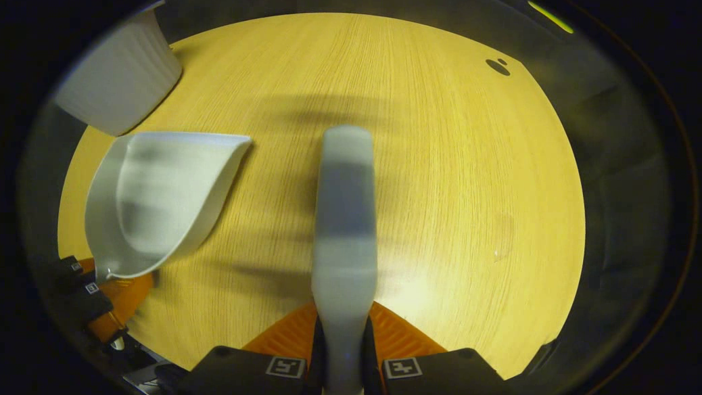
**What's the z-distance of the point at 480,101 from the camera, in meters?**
Its depth is about 0.21 m.

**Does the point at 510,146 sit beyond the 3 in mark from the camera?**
yes

